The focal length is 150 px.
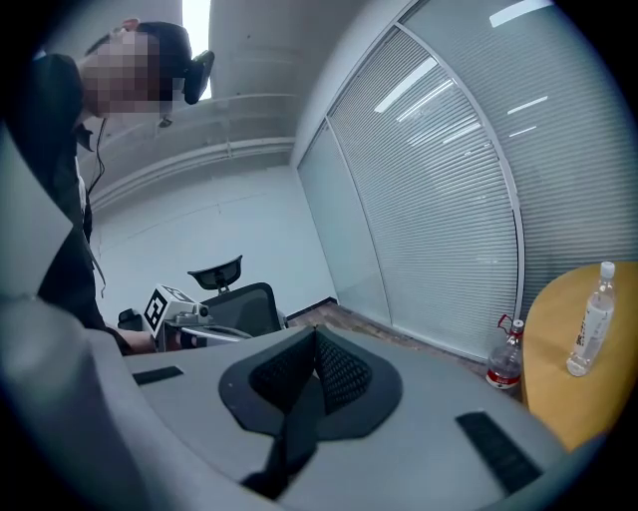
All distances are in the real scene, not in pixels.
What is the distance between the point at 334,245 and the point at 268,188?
1.48 metres

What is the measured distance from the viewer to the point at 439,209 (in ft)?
2.47

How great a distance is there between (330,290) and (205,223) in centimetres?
234.8

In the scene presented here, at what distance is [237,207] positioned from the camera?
2192 millimetres

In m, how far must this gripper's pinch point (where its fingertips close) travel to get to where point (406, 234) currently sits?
1.16

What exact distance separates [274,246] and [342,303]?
1.43 m

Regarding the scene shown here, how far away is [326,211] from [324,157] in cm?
68.5

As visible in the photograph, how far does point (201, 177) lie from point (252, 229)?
1318 mm

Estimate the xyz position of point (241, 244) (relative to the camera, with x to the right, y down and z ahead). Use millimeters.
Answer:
(-1175, -177, 2192)

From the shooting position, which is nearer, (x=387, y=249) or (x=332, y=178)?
(x=387, y=249)

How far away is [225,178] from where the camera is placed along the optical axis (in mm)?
2136

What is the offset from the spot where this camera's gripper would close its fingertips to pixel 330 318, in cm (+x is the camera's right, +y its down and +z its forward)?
(19.7, 87.4, 199.0)

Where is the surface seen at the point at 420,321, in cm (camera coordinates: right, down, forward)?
(89.5, 57.9, 110.1)

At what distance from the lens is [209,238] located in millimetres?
2043

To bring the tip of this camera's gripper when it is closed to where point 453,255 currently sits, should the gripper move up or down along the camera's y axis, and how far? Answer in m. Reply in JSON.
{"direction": "up", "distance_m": 0.049}

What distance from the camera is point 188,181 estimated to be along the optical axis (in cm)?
192.6

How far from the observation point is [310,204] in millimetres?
2362

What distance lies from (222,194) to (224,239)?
0.75 m

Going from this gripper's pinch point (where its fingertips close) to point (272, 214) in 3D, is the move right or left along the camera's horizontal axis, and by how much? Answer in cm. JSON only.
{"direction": "left", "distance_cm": 72.2}

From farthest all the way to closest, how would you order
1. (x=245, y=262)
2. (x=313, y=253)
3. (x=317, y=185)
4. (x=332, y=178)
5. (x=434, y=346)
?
(x=313, y=253)
(x=245, y=262)
(x=317, y=185)
(x=332, y=178)
(x=434, y=346)

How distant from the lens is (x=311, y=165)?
194.7 centimetres

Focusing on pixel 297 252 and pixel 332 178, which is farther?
pixel 297 252

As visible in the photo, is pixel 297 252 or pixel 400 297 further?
pixel 297 252

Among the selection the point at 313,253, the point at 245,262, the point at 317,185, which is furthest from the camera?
the point at 313,253

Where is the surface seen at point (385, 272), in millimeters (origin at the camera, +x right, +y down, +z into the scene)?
(643, 167, 1351)

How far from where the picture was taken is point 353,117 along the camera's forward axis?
40.27 inches

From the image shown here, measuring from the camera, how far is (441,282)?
865 millimetres
